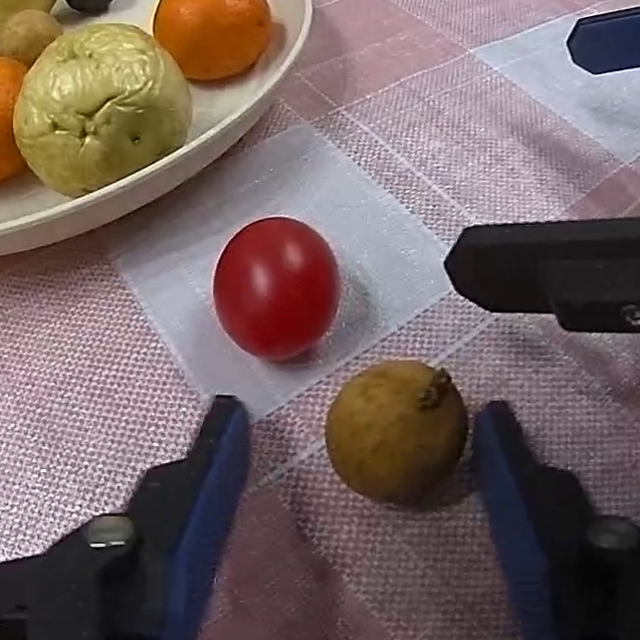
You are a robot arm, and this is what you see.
> Which way, left or right, should the small brown fruit @ <396, 428> be dragged across the image to reach the red tomato @ <278, 269>?
Left
> With an aperture of 1.2 centimeters, is the gripper too narrow for the red tomato @ <278, 269>?
Yes
> Is the small brown fruit @ <396, 428> more than 5 centimeters wide?
No
> On screen, is the red tomato @ <278, 269> positioned down or up compared with the small brown fruit @ <396, 428>?
Up
